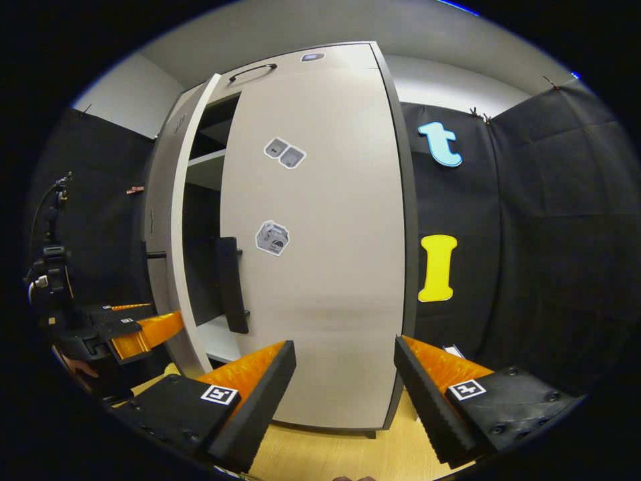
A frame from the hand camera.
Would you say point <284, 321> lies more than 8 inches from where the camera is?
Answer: yes
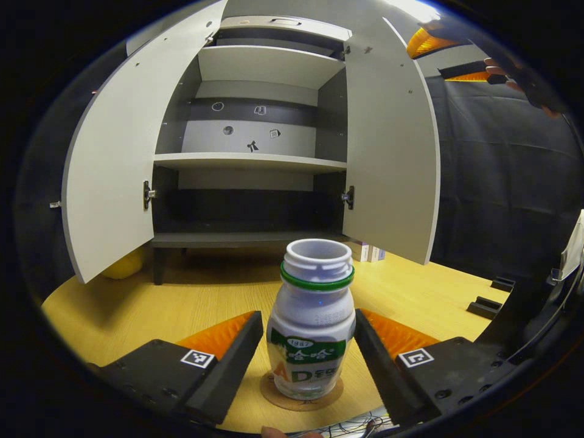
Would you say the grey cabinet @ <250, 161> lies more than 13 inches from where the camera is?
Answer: yes
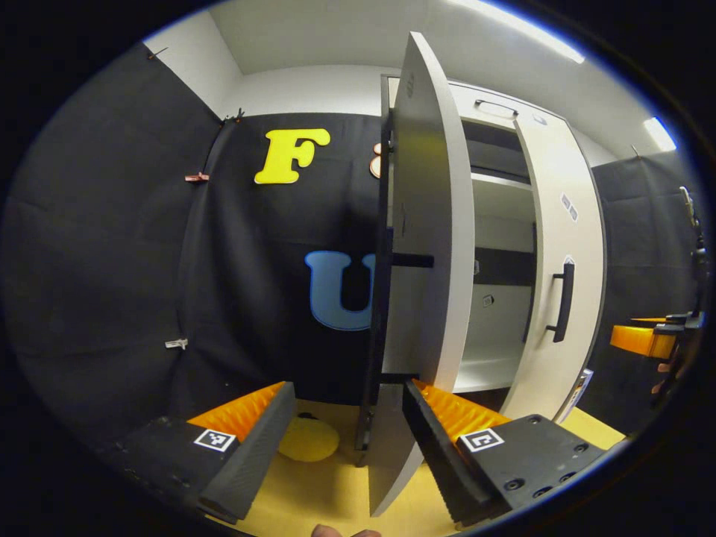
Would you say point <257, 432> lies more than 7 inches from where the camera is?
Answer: no
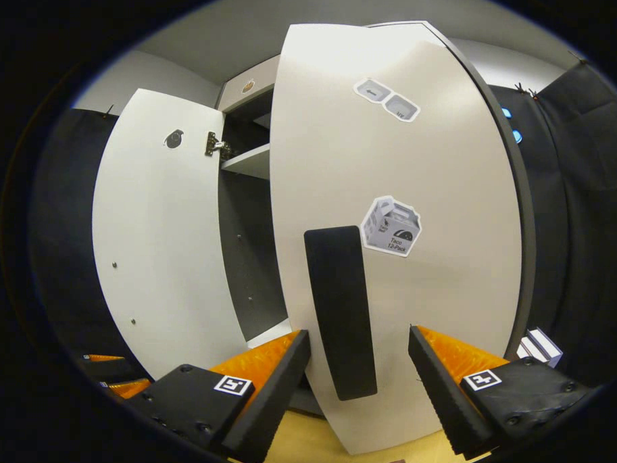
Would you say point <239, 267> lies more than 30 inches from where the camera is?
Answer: no
